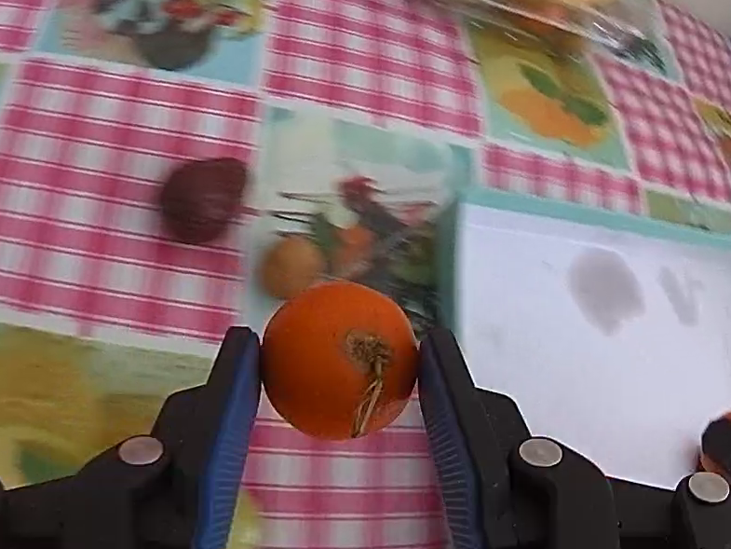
A laser rangefinder at the camera fires one pulse that strikes both the orange seen at <341, 345> and the dark wrinkled fruit seen at <201, 198>. Does the reflection off the orange seen at <341, 345> come back later?
=> No
If the camera faces along -z, as in OpenGL, which would have the larger z coordinate, the orange seen at <341, 345> or the small brown fruit seen at <294, 261>?
=> The orange
Wiping the photo from its left edge toward its right edge, which gets reached sooner, the orange seen at <341, 345> or the dark wrinkled fruit seen at <201, 198>?
=> The dark wrinkled fruit
If the dark wrinkled fruit seen at <201, 198> is nudged a bit to the left in the camera view, does the horizontal gap between it and the orange seen at <341, 345> shrink?
=> No
